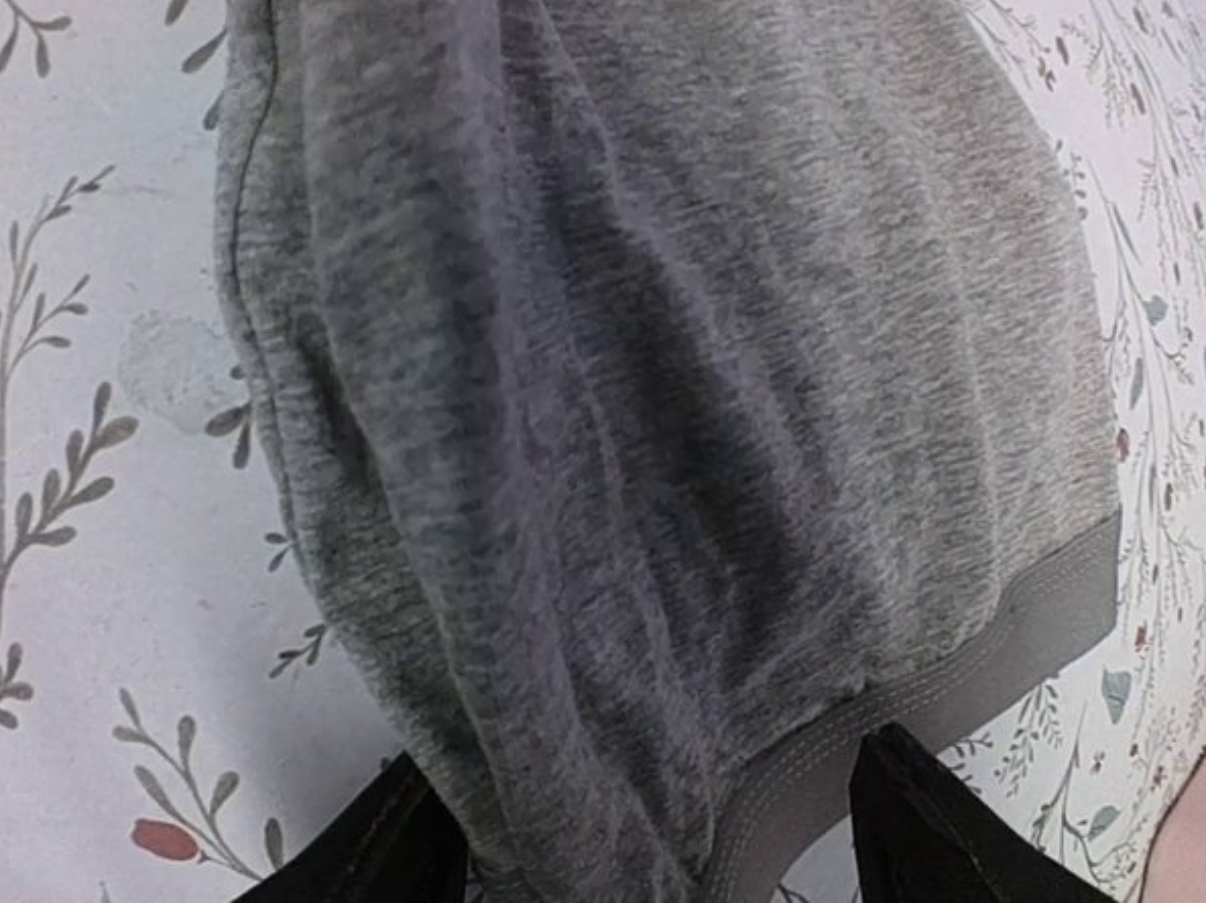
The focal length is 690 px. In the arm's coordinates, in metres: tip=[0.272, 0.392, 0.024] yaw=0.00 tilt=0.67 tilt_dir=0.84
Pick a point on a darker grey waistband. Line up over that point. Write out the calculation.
Darker grey waistband: at (1056, 613)
Where the gripper would land: (644, 751)
Offset right in the picture ~ 0.114 m
Offset up in the picture ~ 0.001 m
Picture right, in the arm's axes = (cos(yaw), sin(yaw)) = (cos(0.00), sin(0.00)) = (1.000, 0.000)
Picture up, in the arm's axes = (-sin(yaw), cos(yaw)) = (0.000, 1.000)
Move = offset right * picture right + offset up * picture up = 0.114 * (1.000, 0.000) + 0.001 * (0.000, 1.000) = (0.114, 0.001) m
New position = tip + move = (0.272, 0.392) + (0.114, 0.001) = (0.386, 0.393) m
Distance to move = sqrt(0.114**2 + 0.001**2) = 0.114 m
Already lined up (within 0.02 m)? 0.114 >= 0.02, so no
